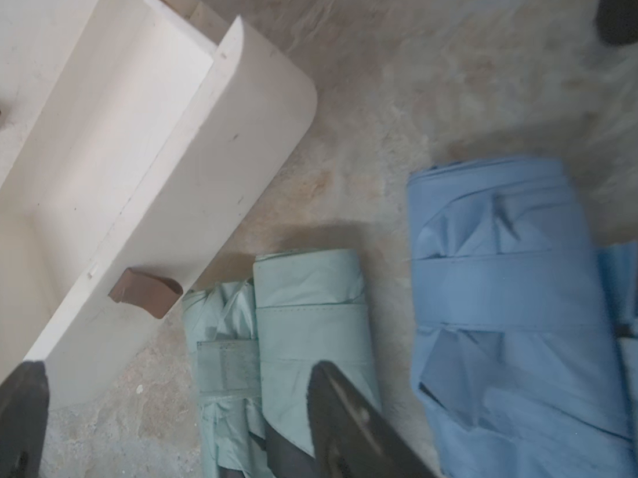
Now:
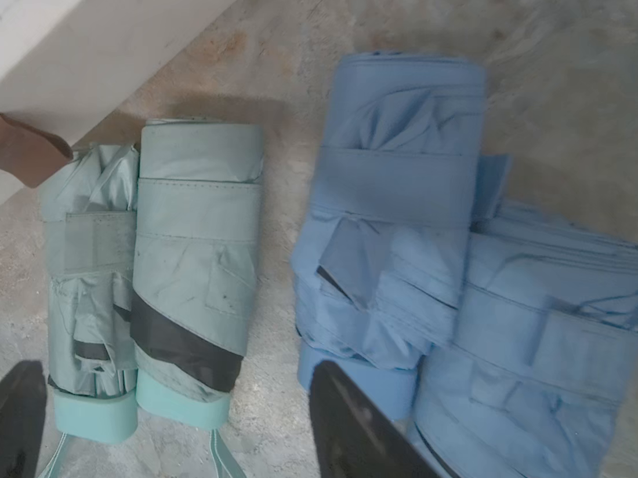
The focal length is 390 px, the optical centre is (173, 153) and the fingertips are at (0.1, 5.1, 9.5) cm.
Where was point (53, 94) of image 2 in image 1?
[163, 250]
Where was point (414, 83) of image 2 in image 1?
[476, 188]
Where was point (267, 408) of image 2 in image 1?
out of view
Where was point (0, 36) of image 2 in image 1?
[121, 223]
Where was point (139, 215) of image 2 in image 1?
[260, 342]
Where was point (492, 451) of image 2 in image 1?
out of view
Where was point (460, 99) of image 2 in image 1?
[531, 193]
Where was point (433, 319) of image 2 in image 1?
[592, 450]
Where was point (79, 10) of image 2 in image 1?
[160, 197]
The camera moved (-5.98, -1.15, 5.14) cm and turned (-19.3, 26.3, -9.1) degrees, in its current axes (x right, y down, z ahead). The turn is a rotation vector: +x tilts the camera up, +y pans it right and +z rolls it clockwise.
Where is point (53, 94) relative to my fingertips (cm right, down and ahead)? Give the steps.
In image 1: (163, 250)
Lens distortion: small
Without the rotation = (163, 250) rotated by (19.3, -26.3, 9.1) degrees = (-37, 100)
Shift in x = -37 - 53 = -90 px
Pixels from centre = -37 - 173 = -210 px
Depth = (focal length * move right - pixels from centre * move ahead) / shift = (390 * (-5.98) - (-210) * 5.14) / (-90) = (-2332.2 - (-1079.4)) / (-90) = -1252.8 / (-90) = 13.9 cm
Right of the camera = (x - centre x) * depth / focal length = (53 - 173) * 13.9 / 390 = -4.3 cm
Down from the camera = (y - centre y) * depth / focal length = (94 - 153) * 13.9 / 390 = -2.1 cm
From the fingertips = (right, down, depth) - fingertips = (-4.3, -2.1, 13.9) - (0.1, 5.1, 9.5) = (-4.4, -7.2, 4.4) cm
Between the fingers? no
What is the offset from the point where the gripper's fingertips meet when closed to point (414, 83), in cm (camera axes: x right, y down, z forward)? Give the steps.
In image 1: (476, 188)
Lens distortion: small
Without the rotation = (476, 188) rotated by (19.3, -26.3, 9.1) degrees = (256, 86)
Shift in x = 256 - 414 = -158 px
Pixels from centre = 256 - 173 = 83 px
Depth = (focal length * move right - pixels from centre * move ahead) / shift = (390 * (-5.98) - 83 * 5.14) / (-158) = (-2332.2 - 426.62) / (-158) = -2758.82 / (-158) = 17.5 cm
Right of the camera ≈ 10.9 cm
Down from the camera ≈ -2.9 cm
From the fingertips = (right, down, depth) - fingertips = (10.9, -2.9, 17.5) - (0.1, 5.1, 9.5) = (10.8, -8.0, 8.0) cm
Between the fingers? no
